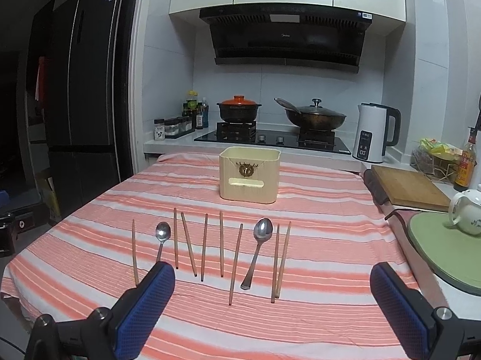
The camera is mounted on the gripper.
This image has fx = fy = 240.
Hit the white teapot sideways toward the nearest side edge of the frame. Which way is that, left or right? Answer: right
If the camera fired its flash, would the kettle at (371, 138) catch more of that light than the white teapot? Answer: no
First claim: the kettle is not nearer the camera than the white teapot. Second claim: the white teapot is not nearer the camera than the kettle. Which is mistaken, the first claim or the second claim? Answer: the second claim
Does moving the kettle a short way to the right in the image take it farther from the white teapot? Answer: no
If I flick the kettle sideways toward whichever left-or-right border of the image is farthest, does it go left or right? Answer: left
The wooden cutting board at (411, 189) would fall on which page of a book spread, left or right, if the image is printed mirrored? Answer: left
